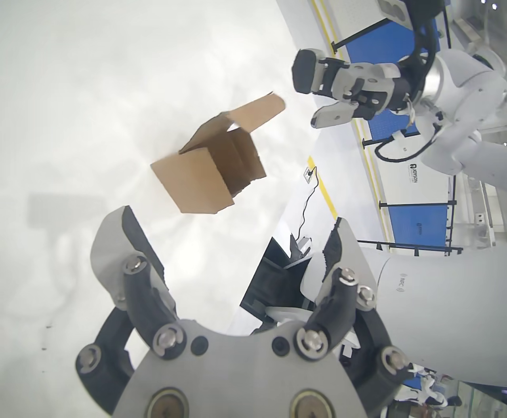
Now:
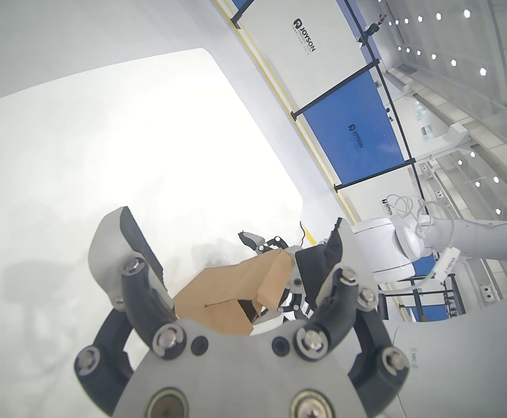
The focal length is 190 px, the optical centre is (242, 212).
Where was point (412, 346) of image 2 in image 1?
[402, 272]
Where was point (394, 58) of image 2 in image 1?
[462, 5]
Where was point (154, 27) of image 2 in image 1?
out of view
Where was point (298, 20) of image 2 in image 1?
out of view
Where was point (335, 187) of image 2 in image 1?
[363, 143]
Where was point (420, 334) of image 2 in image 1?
[414, 265]
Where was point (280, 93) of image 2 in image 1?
[323, 16]
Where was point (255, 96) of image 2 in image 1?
[292, 14]
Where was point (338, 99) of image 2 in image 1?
[390, 33]
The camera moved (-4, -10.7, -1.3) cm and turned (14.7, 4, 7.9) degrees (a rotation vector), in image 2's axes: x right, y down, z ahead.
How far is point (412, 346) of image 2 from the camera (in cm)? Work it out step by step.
Match in image 1: (402, 272)
Lens distortion: too large to triangulate
Estimated depth ≈ 35.1 cm
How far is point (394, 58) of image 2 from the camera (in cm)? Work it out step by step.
Match in image 1: (462, 5)
Lens distortion: too large to triangulate
Estimated depth ≈ 406.8 cm
